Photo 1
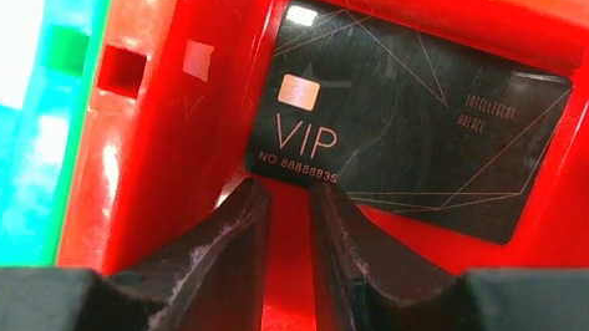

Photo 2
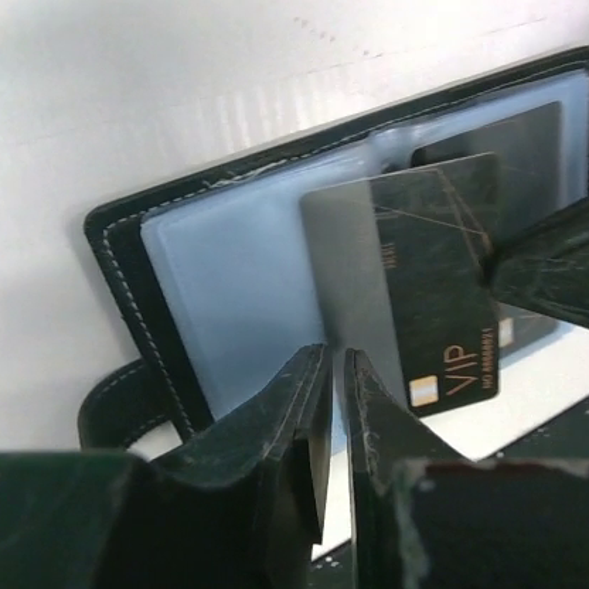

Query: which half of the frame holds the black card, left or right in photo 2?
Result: Right
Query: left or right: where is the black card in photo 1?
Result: Right
